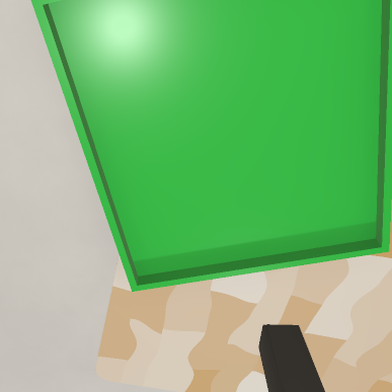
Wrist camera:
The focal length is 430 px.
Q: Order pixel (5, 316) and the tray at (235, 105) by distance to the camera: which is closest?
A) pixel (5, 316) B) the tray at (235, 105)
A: B)
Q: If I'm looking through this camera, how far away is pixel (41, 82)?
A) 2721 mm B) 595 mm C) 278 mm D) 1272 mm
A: C)
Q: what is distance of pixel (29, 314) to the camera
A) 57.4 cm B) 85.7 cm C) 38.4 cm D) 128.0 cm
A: C)
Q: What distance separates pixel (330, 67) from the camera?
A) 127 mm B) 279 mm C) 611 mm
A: B)
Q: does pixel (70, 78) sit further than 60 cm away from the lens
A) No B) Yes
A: A)
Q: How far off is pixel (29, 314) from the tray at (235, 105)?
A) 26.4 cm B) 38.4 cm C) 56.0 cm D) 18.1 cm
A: A)
